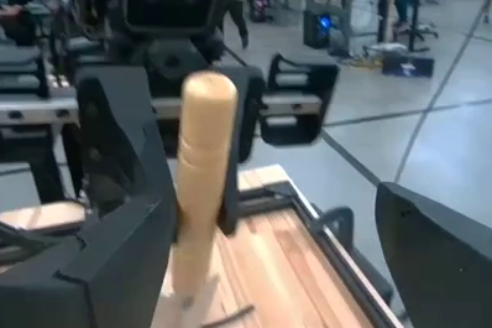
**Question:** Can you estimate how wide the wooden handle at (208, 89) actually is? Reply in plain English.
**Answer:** Best guess: 16 millimeters.

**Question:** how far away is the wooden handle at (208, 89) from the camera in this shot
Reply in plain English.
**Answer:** It's about 121 millimeters away.

